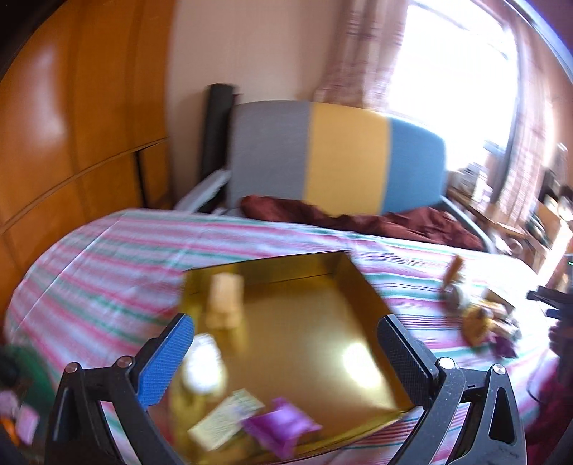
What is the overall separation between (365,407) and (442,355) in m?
0.156

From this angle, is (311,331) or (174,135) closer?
(311,331)

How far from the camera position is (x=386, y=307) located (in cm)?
27.1

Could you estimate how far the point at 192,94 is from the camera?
97.9 centimetres

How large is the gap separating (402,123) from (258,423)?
47.10 inches

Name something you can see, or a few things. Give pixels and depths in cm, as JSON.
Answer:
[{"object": "purple packet", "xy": [283, 429], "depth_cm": 15.2}, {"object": "small carton", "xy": [226, 422], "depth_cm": 15.6}, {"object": "gold tray", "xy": [304, 343], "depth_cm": 27.7}]

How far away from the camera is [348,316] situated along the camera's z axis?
319 mm

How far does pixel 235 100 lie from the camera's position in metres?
0.959

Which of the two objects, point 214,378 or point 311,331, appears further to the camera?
point 311,331

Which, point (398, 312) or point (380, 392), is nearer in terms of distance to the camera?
point (380, 392)

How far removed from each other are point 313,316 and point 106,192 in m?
0.971

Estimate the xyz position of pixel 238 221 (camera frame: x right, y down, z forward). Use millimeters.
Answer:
(-115, -70, 537)

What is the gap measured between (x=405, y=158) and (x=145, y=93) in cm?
137.0

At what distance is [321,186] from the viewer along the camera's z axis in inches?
38.18

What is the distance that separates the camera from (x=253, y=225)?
526mm

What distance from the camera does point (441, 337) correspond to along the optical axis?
0.899 ft

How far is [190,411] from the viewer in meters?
0.173

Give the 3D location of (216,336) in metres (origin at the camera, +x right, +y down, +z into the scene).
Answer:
(-0.094, 0.119, 0.276)
